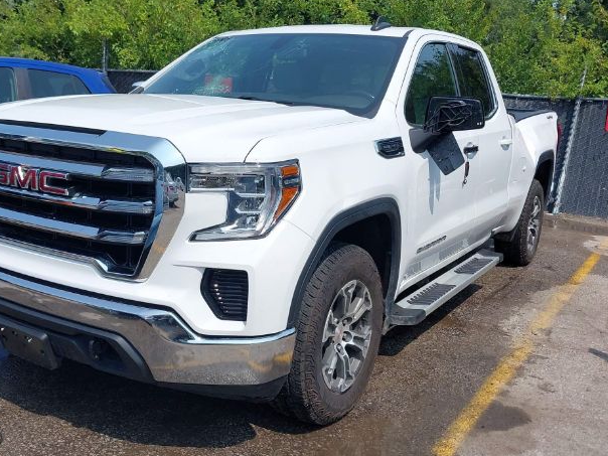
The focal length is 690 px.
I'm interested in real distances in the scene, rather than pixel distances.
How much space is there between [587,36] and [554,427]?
1061cm

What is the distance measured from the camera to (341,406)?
346 centimetres

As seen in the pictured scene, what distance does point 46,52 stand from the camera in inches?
640

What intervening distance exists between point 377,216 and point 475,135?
1.49 metres

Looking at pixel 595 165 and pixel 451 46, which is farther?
pixel 595 165

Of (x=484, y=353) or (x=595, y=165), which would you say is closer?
(x=484, y=353)

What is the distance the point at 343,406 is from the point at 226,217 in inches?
50.2

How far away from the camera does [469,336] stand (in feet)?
16.5

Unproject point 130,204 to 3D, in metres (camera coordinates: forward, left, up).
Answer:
(2.75, 0.70, 0.09)

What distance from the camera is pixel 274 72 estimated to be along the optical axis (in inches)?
166

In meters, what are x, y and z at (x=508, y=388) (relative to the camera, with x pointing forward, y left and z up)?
(4.21, -1.21, -0.94)

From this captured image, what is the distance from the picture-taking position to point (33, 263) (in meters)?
3.01

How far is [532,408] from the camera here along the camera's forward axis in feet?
13.0

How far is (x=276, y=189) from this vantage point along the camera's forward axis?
2.80 m

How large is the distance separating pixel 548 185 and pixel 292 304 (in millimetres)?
5124

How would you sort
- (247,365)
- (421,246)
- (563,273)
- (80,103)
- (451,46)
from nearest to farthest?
(247,365) < (80,103) < (421,246) < (451,46) < (563,273)

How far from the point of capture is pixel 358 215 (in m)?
3.27

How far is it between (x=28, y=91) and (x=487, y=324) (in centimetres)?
482

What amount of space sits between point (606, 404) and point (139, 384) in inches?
105

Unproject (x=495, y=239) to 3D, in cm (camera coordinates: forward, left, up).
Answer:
(677, -184, -10)

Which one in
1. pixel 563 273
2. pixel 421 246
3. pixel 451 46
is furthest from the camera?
pixel 563 273

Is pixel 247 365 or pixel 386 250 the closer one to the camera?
pixel 247 365

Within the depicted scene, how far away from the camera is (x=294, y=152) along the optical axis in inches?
114
